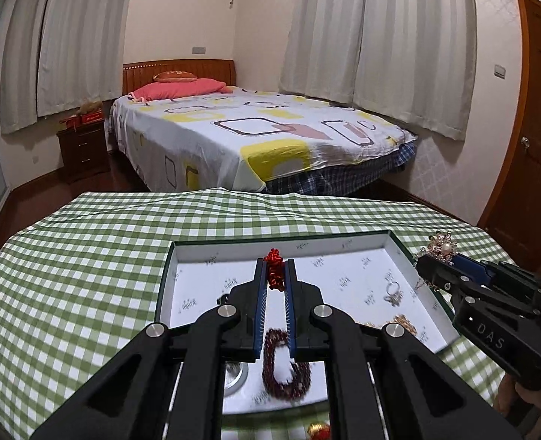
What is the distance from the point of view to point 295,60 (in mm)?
1689

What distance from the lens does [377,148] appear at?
978 millimetres

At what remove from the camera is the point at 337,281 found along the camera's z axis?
29.2 centimetres

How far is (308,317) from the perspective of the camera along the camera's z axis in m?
0.076

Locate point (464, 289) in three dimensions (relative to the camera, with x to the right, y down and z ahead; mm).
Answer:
(114, 43, 97)

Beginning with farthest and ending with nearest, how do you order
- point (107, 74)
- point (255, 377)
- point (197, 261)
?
point (107, 74), point (197, 261), point (255, 377)

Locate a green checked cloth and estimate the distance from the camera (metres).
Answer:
[88, 267], 0.260 metres

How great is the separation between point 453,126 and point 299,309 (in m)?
1.636

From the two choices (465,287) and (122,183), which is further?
(122,183)

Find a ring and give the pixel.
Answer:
(393, 291)

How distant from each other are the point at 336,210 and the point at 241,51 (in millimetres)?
2662

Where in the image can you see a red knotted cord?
(275,272)

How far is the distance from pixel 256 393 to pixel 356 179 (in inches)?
35.52

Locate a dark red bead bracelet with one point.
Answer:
(287, 365)

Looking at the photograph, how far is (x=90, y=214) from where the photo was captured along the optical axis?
36.1 cm

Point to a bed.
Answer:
(257, 136)

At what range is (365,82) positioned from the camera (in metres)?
1.397

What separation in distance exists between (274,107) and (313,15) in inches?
47.13

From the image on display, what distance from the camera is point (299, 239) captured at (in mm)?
315

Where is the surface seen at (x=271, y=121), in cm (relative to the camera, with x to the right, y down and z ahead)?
(0.1, -36.1, 79.7)

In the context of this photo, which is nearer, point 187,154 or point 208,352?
point 208,352

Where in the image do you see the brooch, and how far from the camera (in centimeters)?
(441, 248), 15.0 centimeters

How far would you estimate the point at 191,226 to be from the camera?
14.24 inches
